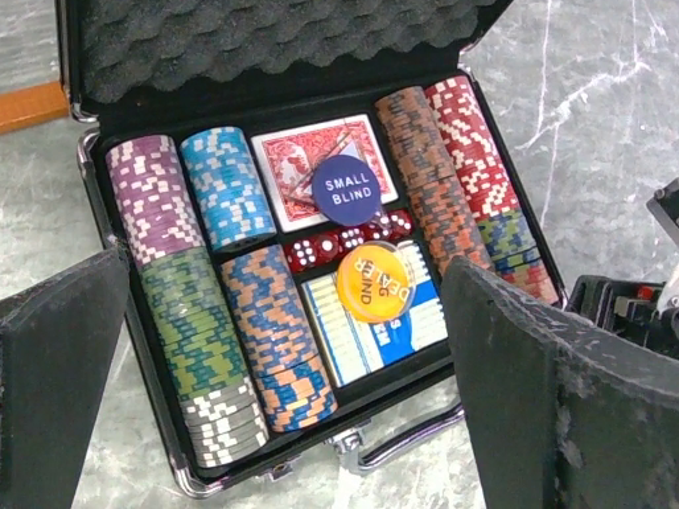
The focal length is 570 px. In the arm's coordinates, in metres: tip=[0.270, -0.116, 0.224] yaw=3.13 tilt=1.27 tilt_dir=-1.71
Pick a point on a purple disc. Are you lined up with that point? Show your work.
Purple disc: at (342, 184)
Going straight down, the gripper lands at: (157, 333)
Error right in the image ≈ 0.106 m
Error up in the image ≈ 0.100 m
Image right, in the arm's axes = (cos(yaw), sin(yaw)) = (cos(3.13), sin(3.13)) = (-1.000, 0.012)
Image up, in the arm's axes = (-sin(yaw), cos(yaw)) = (-0.012, -1.000)
Move = error right × image right + error up × image up = 0.106 × (-1.000, 0.012) + 0.100 × (-0.012, -1.000) = (-0.107, -0.099) m
Target = tip + move = (0.270, -0.116) + (-0.107, -0.099) = (0.163, -0.215) m
Distance to move = √((-0.107)² + (-0.099)²) = 0.146 m
Lined up (within 0.02 m)? 0.146 ≥ 0.02, so no
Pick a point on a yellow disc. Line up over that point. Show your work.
Yellow disc: at (374, 274)
Going straight down, the gripper lands at: (157, 333)
Error right in the image ≈ 0.128 m
Error up in the image ≈ 0.044 m
Image right, in the arm's axes = (cos(yaw), sin(yaw)) = (cos(3.13), sin(3.13)) = (-1.000, 0.012)
Image up, in the arm's axes = (-sin(yaw), cos(yaw)) = (-0.012, -1.000)
Move = error right × image right + error up × image up = 0.128 × (-1.000, 0.012) + 0.044 × (-0.012, -1.000) = (-0.129, -0.042) m
Target = tip + move = (0.270, -0.116) + (-0.129, -0.042) = (0.141, -0.158) m
Distance to move = √((-0.129)² + (-0.042)²) = 0.136 m
Lined up before moving (within 0.02 m)? 0.136 ≥ 0.02, so no
